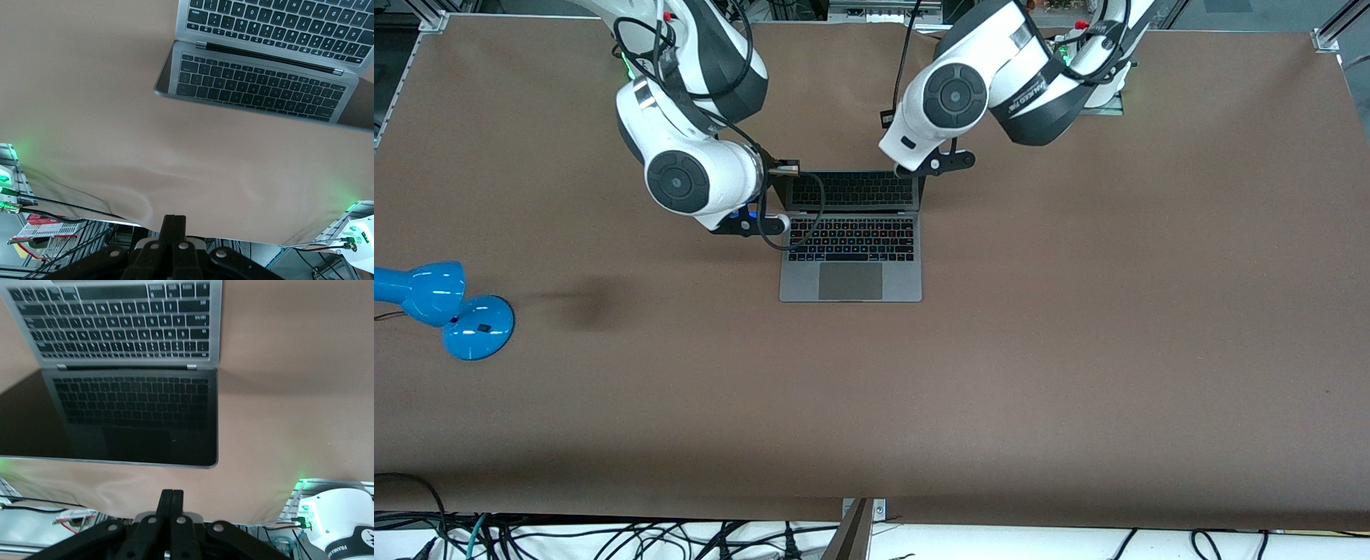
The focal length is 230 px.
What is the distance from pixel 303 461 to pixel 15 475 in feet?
2.478

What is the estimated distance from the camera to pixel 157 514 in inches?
4.91

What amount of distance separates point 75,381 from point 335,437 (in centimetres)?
47.6

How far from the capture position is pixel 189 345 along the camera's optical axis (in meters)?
0.331

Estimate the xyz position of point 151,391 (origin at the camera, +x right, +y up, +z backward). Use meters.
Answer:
(-0.050, 0.040, -0.308)

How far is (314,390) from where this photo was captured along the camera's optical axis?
0.371m

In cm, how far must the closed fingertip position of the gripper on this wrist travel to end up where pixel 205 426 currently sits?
10.0

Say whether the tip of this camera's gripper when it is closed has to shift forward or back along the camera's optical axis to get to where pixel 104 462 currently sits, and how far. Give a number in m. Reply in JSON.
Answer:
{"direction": "forward", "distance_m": 0.048}

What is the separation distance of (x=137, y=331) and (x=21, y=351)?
0.206m

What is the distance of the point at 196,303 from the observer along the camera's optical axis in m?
0.292

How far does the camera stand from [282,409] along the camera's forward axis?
402 mm

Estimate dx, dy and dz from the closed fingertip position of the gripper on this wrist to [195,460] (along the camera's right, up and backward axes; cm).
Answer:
(1.7, 2.4, -3.9)

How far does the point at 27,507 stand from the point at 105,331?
2.350 ft

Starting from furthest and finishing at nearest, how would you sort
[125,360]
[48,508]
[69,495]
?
[48,508]
[69,495]
[125,360]

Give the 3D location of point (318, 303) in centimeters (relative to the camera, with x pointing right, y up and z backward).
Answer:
(16.7, 15.1, -28.8)

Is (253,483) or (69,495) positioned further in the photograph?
(69,495)

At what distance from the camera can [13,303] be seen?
0.314m

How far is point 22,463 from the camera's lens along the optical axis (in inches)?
23.21

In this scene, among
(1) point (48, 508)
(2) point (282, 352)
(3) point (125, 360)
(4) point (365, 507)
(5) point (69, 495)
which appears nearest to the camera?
(2) point (282, 352)

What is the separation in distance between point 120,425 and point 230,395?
8.27 inches

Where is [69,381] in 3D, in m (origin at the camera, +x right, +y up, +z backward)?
(-0.178, 0.059, -0.338)

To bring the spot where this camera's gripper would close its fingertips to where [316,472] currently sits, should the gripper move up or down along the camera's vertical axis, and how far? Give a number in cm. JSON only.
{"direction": "down", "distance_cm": 5.7}

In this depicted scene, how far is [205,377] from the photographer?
333 mm

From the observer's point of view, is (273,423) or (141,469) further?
(141,469)

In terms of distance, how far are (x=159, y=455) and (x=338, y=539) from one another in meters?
0.490

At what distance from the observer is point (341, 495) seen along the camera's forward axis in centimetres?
51.8
